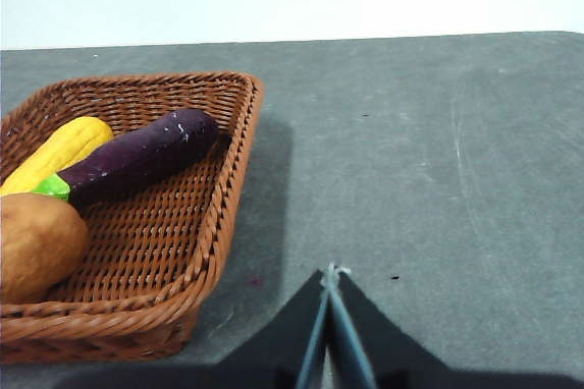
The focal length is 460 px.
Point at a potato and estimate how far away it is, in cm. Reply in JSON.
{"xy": [36, 243], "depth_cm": 23.7}
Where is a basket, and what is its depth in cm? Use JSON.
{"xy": [219, 224], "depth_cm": 24.0}
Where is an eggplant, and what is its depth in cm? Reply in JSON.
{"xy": [138, 157], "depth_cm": 32.4}
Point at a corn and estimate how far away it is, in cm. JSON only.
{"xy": [56, 152], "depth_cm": 32.4}
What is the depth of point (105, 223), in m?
0.321
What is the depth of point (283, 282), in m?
0.290
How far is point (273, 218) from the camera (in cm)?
34.5
